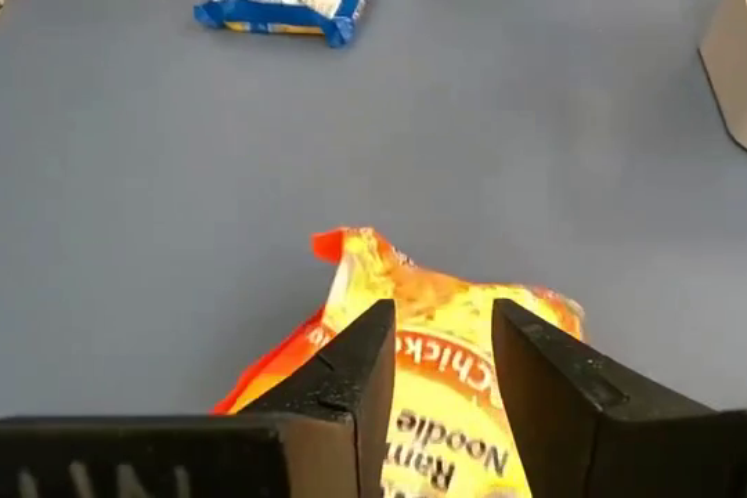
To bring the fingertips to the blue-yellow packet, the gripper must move 0.095 metres to the left, 0.094 metres up and 0.251 metres forward.
